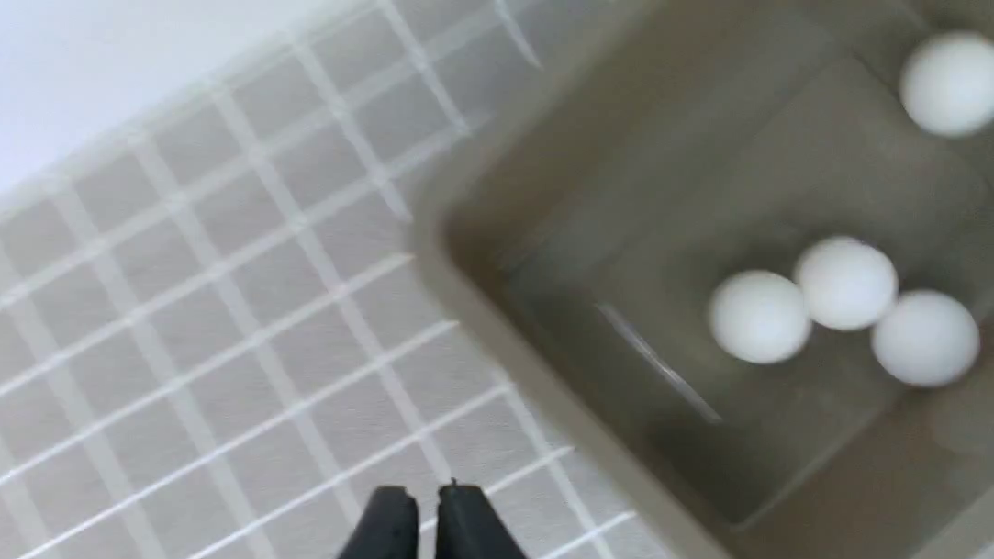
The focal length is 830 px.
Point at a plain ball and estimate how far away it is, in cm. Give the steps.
Location: (759, 322)
Endpoints: (744, 273), (772, 362)
Apparent size = sqrt((772 - 744)^2 + (362 - 273)^2) = 93 px
Physical size ≈ 4.1 cm
Depth = focal length * physical size / apparent size = 830 * 4.1 / 93 = 36.6 cm
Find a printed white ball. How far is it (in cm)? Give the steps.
Location: (844, 273)
Endpoints: (830, 238), (866, 326)
Apparent size = sqrt((866 - 830)^2 + (326 - 238)^2) = 95 px
Physical size ≈ 4.1 cm
Depth = focal length * physical size / apparent size = 830 * 4.1 / 95 = 35.8 cm
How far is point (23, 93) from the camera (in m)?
0.339
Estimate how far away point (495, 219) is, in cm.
36.4
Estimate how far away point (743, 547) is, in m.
0.373
